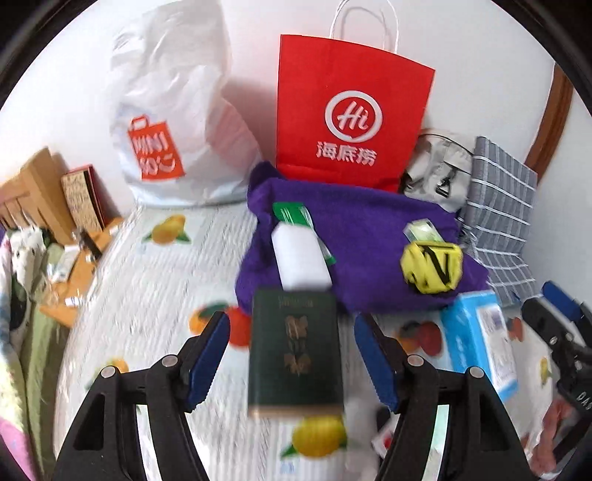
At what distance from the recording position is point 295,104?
275mm

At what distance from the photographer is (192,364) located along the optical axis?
70mm

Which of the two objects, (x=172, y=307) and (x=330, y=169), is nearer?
(x=172, y=307)

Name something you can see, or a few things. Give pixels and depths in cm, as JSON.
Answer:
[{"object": "green packet", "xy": [291, 214], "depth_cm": 34.1}, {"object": "purple towel", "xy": [374, 221], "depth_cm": 36.3}, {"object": "pale green tissue pack", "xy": [422, 229], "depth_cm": 33.0}]

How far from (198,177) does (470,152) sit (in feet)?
1.54

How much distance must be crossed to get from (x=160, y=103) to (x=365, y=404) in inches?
16.20

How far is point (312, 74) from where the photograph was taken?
235 millimetres

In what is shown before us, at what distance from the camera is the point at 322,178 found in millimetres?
375

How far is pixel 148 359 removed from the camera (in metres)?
0.21

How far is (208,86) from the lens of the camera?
191 millimetres

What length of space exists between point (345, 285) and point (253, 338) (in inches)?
5.76

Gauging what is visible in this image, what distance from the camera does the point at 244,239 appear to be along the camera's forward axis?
32.4 centimetres

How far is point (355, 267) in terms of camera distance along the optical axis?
303 millimetres

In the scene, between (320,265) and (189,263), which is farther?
(189,263)

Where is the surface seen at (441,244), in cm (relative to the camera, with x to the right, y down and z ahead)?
(23.1, -1.9, 29.8)

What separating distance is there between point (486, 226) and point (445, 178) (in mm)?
123

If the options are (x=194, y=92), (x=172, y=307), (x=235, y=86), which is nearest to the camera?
(x=194, y=92)

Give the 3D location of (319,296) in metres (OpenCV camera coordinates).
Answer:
(0.026, 0.037, 0.209)
